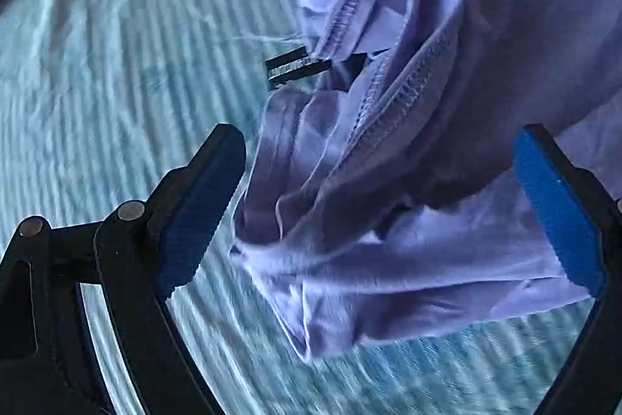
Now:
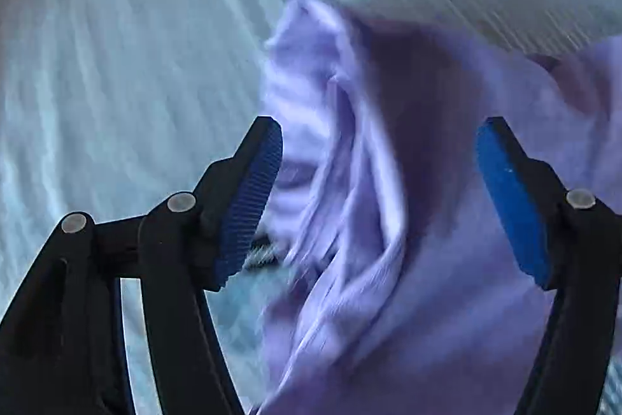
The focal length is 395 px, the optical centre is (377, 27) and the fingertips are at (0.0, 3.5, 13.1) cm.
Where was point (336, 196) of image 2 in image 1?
out of view
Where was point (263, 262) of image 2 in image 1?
[295, 70]
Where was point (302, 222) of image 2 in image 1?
[330, 14]
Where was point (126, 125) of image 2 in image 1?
out of view
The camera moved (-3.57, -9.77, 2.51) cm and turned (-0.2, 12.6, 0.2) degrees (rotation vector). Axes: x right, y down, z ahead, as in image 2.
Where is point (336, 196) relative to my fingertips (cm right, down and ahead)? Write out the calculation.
In image 1: out of view, so can't triangulate
Depth by eye ≈ 17.1 cm
Right of the camera ≈ -1.9 cm
Down from the camera ≈ 7.8 cm
From the fingertips = (right, down, depth) − fingertips = (-1.9, 7.8, 17.1) − (0.0, 3.5, 13.1) = (-1.9, 4.3, 4.0) cm
Between the fingers? no
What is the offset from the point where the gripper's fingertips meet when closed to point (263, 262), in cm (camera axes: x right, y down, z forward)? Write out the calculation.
In image 1: (295, 70)
Lens distortion: too large to triangulate
Depth by eye ≈ 16.7 cm
Right of the camera ≈ -5.8 cm
Down from the camera ≈ 11.8 cm
From the fingertips = (right, down, depth) − fingertips = (-5.8, 11.8, 16.7) − (0.0, 3.5, 13.1) = (-5.8, 8.3, 3.6) cm
Between the fingers? no
